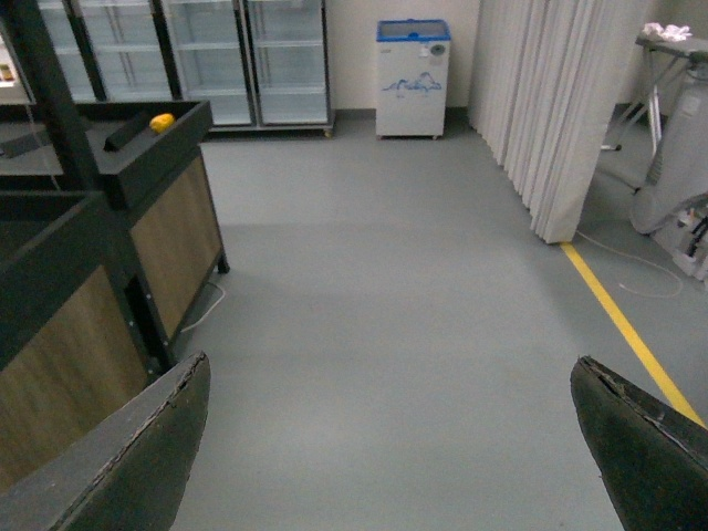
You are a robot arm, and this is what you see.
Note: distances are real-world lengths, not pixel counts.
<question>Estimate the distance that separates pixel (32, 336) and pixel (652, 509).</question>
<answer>Roughly 89.7 cm in a straight line.</answer>
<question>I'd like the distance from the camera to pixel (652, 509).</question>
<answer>The camera is 7.7 cm from pixel (652, 509).</answer>
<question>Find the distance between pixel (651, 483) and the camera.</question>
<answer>The depth is 7.7 cm.</answer>
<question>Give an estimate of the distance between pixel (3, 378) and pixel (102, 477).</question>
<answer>The distance is about 82.5 cm.</answer>
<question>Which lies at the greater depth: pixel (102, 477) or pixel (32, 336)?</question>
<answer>I'd go with pixel (32, 336).</answer>
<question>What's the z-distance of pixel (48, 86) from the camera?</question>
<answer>It's 81.9 cm away.</answer>
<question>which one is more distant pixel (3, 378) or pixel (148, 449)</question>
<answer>Pixel (3, 378) sits farther back.</answer>
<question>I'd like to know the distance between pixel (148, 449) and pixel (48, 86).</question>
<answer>Just about 99.4 cm.</answer>
